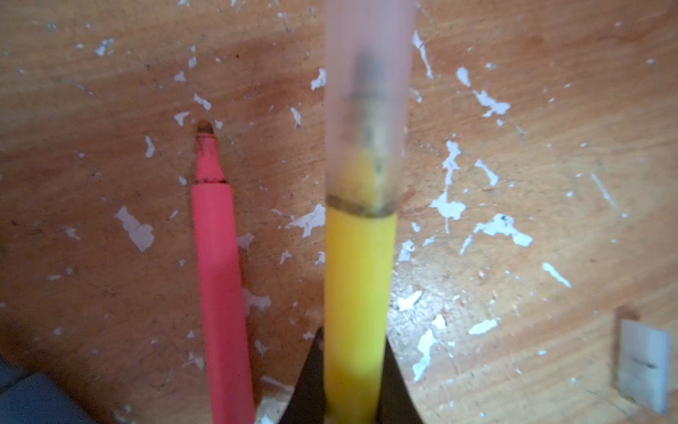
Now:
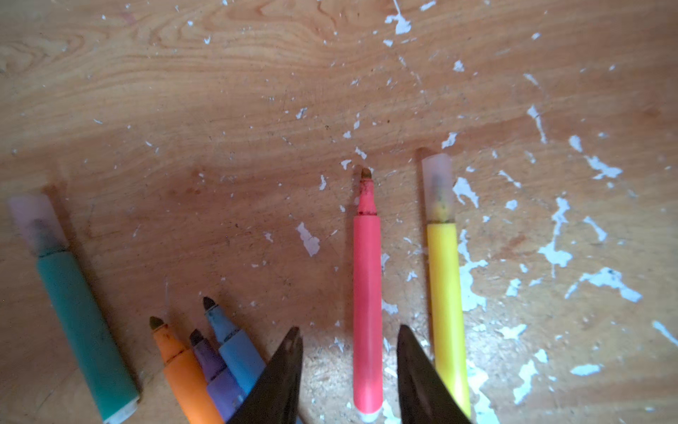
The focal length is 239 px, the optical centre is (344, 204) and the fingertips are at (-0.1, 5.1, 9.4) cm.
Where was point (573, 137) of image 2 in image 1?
[460, 70]
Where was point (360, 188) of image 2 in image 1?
[197, 148]
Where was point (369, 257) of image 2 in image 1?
[213, 240]
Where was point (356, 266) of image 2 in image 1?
[198, 254]
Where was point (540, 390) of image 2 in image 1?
[440, 359]
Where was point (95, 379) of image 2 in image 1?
out of view
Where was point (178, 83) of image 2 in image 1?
out of view
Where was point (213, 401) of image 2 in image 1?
out of view
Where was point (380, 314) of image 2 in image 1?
[244, 311]
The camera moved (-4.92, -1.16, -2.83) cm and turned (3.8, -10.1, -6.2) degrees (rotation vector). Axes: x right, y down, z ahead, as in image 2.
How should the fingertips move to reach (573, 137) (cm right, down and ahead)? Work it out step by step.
Match in image 1: (460, 70)
Lens distortion: small
With the camera's turn undone = (460, 70) rotated by (-3.8, 10.1, 6.2) degrees = (527, 93)
Shift in x = 527 − 573 = -46 px
Pixels from centre = 527 − 344 = 183 px
Depth = (focal length × move right − pixels from centre × move ahead) ÷ shift = (239 × (-4.92) − 183 × (-2.83)) ÷ (-46) = (-1175.88 − (-517.89)) ÷ (-46) = -657.99 ÷ (-46) = 14.3 cm
Right of the camera ≈ 13.7 cm
Down from the camera ≈ -3.7 cm
Offset = (right, down, depth) − fingertips = (13.7, -3.7, 14.3) − (-0.1, 5.1, 9.4) = (13.8, -8.8, 4.9) cm
Between the fingers? no
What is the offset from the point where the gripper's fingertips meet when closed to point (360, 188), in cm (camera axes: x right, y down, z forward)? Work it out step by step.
Match in image 1: (197, 148)
Lens distortion: small
With the camera's turn undone = (197, 148) rotated by (-3.8, 10.1, 6.2) degrees = (257, 157)
Shift in x = 257 − 360 = -103 px
Pixels from centre = 257 − 344 = -87 px
Depth = (focal length × move right − pixels from centre × move ahead) ÷ shift = (239 × (-4.92) − (-87) × (-2.83)) ÷ (-103) = (-1175.88 − 246.21) ÷ (-103) = -1422.09 ÷ (-103) = 13.8 cm
Right of the camera = (x − centre x) × depth ÷ focal length = (360 − 344) × 13.8 ÷ 239 = 0.9 cm
Down from the camera = (y − centre y) × depth ÷ focal length = (188 − 204) × 13.8 ÷ 239 = -0.9 cm
Offset = (right, down, depth) − fingertips = (0.9, -0.9, 13.8) − (-0.1, 5.1, 9.4) = (1.0, -6.0, 4.4) cm
Between the fingers? no
